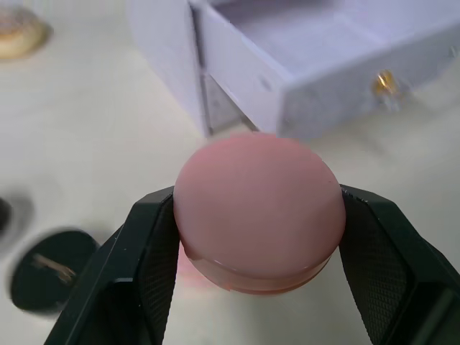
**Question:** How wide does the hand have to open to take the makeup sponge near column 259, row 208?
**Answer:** 5.1 cm

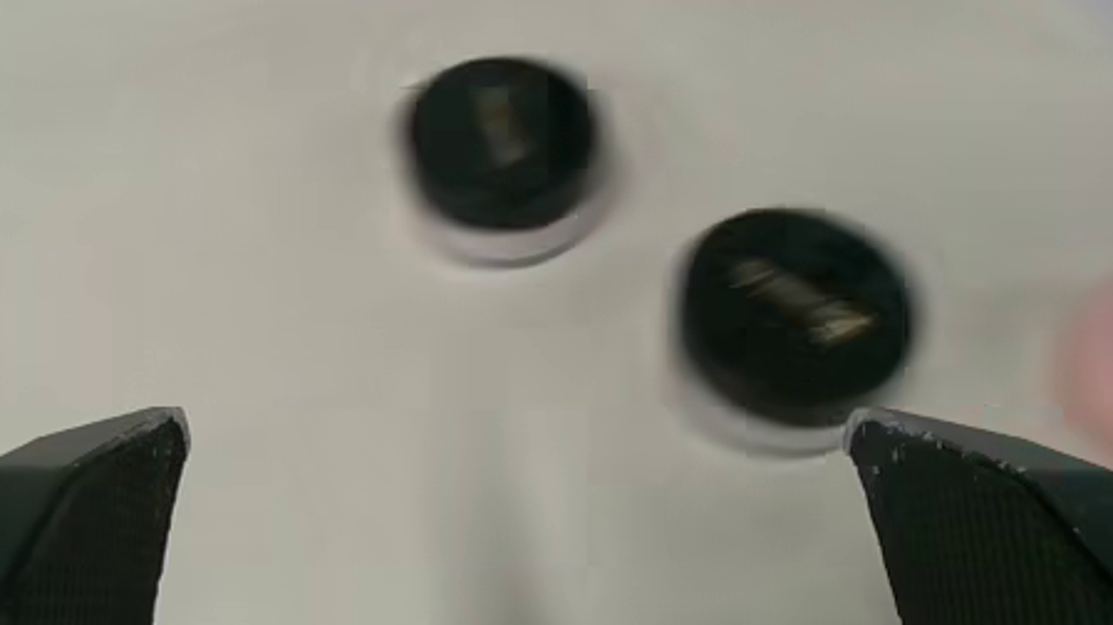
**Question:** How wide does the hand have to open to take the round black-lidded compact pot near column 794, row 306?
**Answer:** 4.8 cm

